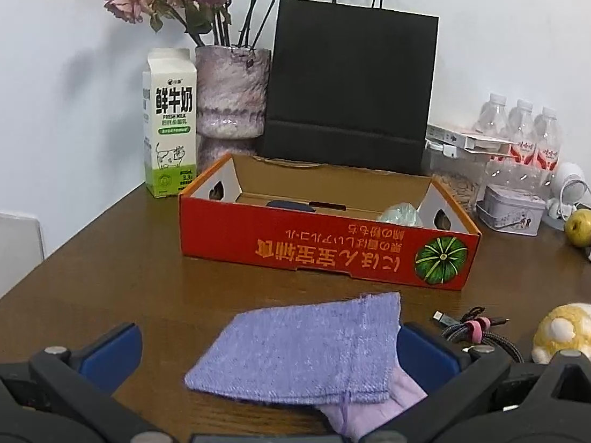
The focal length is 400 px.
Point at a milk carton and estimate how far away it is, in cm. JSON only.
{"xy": [170, 122], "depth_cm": 57.6}
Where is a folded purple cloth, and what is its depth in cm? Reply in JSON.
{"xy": [300, 354], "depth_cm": 25.6}
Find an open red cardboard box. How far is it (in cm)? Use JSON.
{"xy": [325, 253], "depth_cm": 41.3}
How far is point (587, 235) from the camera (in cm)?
52.2
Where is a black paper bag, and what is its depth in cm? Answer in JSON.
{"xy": [349, 84], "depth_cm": 57.3}
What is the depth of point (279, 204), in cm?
54.2
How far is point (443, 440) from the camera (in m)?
0.057
